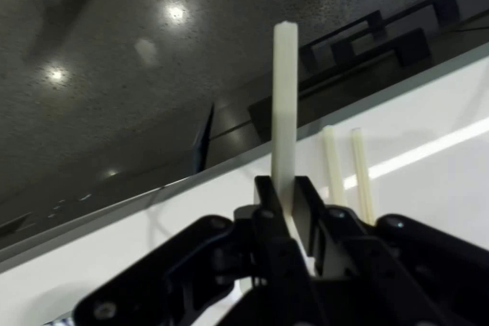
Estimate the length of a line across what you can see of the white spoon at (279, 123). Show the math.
Actual span ≈ 1.1 cm
Edge pixels: (271, 123), (296, 124)
Apparent span = √((296 - 271)² + (124 - 123)²) = 25 px
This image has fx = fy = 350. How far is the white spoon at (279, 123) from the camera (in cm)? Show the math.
Distance = focal length · actual span / apparent span = 350 · 1.1 / 25 = 15.4 cm
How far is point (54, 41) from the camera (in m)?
1.100
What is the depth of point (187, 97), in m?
1.145
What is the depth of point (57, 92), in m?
1.144
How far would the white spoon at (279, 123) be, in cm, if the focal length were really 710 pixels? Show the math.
Distance = focal length · actual span / apparent span = 710 · 1.1 / 25 = 31.2 cm
